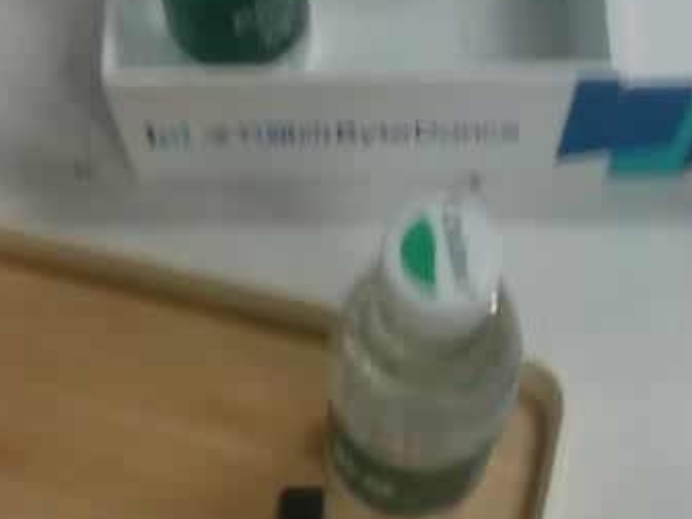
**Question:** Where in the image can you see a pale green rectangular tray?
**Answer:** no pale green rectangular tray in view

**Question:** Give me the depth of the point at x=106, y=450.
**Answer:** about 0.473 meters

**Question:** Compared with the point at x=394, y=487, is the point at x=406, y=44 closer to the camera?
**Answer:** nope

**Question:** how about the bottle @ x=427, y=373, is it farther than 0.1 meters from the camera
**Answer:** yep

